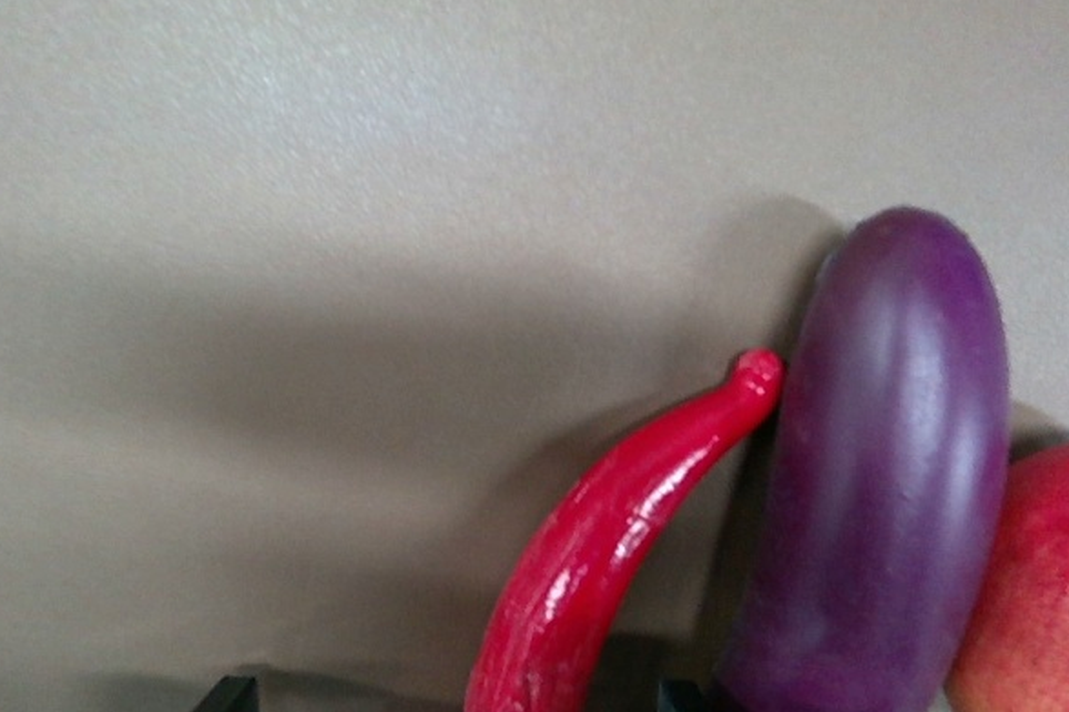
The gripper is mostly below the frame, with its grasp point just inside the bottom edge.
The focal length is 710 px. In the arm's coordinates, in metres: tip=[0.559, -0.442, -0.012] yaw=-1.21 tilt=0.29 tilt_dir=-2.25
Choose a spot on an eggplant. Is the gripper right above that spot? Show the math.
Eggplant: at (871, 512)
Spot straight below the gripper: (460, 697)
Error right in the picture ≈ 0.071 m
Error up in the picture ≈ 0.058 m
Picture right, in the arm's axes = (cos(yaw), sin(yaw)) = (cos(-1.21), sin(-1.21)) = (0.353, -0.936)
Picture up, in the arm's axes = (-sin(yaw), cos(yaw)) = (0.936, 0.353)
Move = error right · picture right + error up · picture up = 0.071 · (0.353, -0.936) + 0.058 · (0.936, 0.353) = (0.079, -0.046) m
Target = tip + move = (0.559, -0.442) + (0.079, -0.046) = (0.638, -0.488) m
Length of the move = √(0.079² + (-0.046)²) = 0.091 m
Lined up (within 0.02 m)? 0.091 ≥ 0.02, so no
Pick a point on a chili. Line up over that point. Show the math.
Chili: at (590, 589)
Spot straight below the gripper: (460, 697)
Error right in the picture ≈ 0.025 m
Error up in the picture ≈ 0.040 m
Picture right, in the arm's axes = (cos(yaw), sin(yaw)) = (cos(-1.21), sin(-1.21)) = (0.353, -0.936)
Picture up, in the arm's axes = (-sin(yaw), cos(yaw)) = (0.936, 0.353)
Move = error right · picture right + error up · picture up = 0.025 · (0.353, -0.936) + 0.040 · (0.936, 0.353) = (0.046, -0.009) m
Target = tip + move = (0.559, -0.442) + (0.046, -0.009) = (0.605, -0.451) m
Length of the move = √(0.046² + (-0.009)²) = 0.047 m
Lined up to begin with (within 0.02 m)? 0.047 ≥ 0.02, so no
